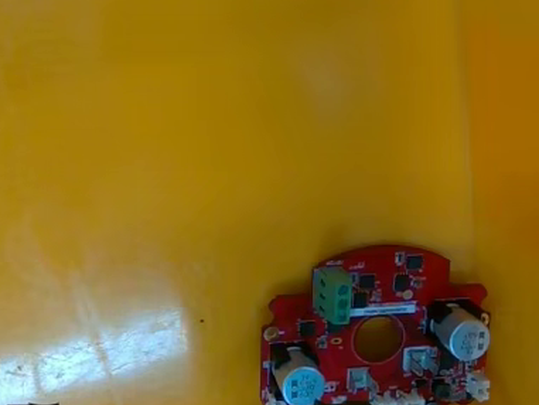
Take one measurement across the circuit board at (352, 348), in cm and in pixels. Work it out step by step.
True size: about 8.2 cm
Opposite edges: (262, 346), (485, 351)
Size in the image = sqrt((485 - 262)^2 + (351 - 346)^2) = 223 px
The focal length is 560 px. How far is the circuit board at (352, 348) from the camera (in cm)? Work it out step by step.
Depth = focal length * true size / size in the image = 560 * 8.2 / 223 = 20.6 cm
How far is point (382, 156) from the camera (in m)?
0.196
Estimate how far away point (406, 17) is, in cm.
18.1
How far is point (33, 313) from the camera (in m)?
0.199
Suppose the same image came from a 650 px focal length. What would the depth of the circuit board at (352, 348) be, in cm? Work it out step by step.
Depth = focal length * true size / size in the image = 650 * 8.2 / 223 = 23.9 cm
